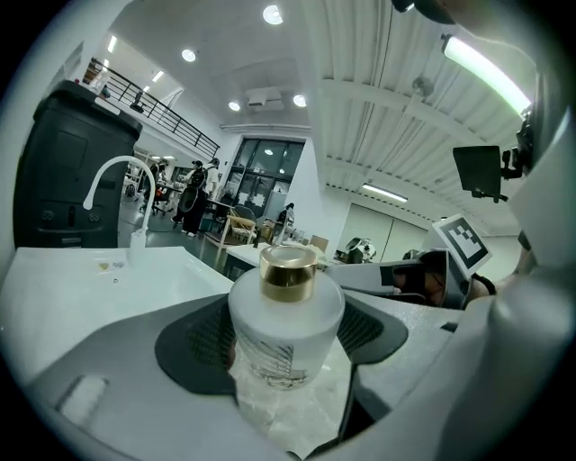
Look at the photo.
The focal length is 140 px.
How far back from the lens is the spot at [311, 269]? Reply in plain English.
The picture puts the spot at [311, 269] at a depth of 6.1 cm.
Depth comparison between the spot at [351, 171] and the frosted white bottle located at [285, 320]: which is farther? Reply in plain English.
As for the spot at [351, 171] and the frosted white bottle located at [285, 320], the farther away is the spot at [351, 171].
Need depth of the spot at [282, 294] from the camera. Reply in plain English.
Relative to the camera, the spot at [282, 294] sits at a depth of 5.9 cm.
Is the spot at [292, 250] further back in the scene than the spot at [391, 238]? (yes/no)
No.
